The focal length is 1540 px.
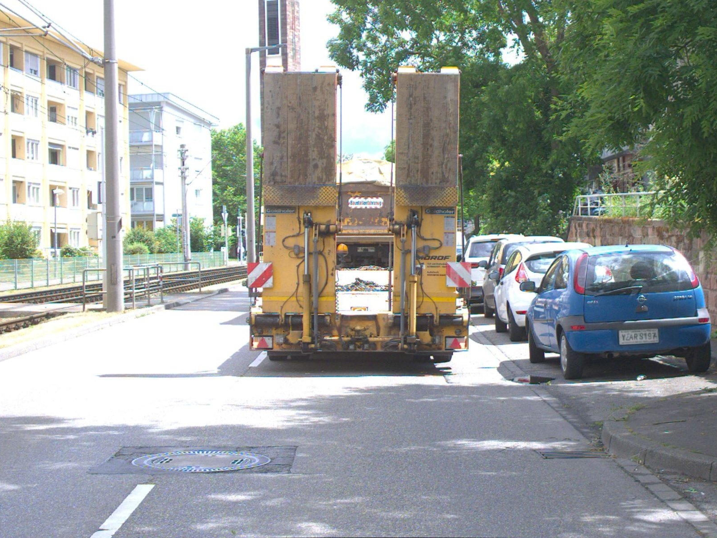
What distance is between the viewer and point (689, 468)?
32.2 ft

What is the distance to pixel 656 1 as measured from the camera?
31.0ft

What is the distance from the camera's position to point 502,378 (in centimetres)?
1752

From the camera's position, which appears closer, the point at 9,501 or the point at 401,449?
the point at 9,501

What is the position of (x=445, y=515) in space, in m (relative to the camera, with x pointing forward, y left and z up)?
(8.65, -0.49, -1.38)

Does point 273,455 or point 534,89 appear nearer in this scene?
point 273,455

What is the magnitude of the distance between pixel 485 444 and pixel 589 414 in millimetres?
2238

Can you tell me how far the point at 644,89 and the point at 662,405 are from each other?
4.19 metres

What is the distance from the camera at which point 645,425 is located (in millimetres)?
11747

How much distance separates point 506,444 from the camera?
11677mm

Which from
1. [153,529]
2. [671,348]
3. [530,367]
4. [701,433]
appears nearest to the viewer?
[153,529]

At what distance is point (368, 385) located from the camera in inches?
654

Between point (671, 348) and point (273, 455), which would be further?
point (671, 348)

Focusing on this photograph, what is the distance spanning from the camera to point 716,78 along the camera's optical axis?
9.31 meters

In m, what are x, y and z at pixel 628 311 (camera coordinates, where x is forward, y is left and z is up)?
(16.32, -2.87, -0.45)

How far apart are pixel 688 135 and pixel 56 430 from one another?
5.72 meters

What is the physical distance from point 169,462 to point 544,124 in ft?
101

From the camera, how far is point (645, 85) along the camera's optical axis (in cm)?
954

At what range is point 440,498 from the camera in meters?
9.24

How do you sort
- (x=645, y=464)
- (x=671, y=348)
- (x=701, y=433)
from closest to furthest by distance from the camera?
(x=645, y=464), (x=701, y=433), (x=671, y=348)

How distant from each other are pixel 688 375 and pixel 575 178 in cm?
2378

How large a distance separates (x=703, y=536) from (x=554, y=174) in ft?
109

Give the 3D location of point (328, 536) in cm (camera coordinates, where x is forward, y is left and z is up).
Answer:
(804, 16, -139)
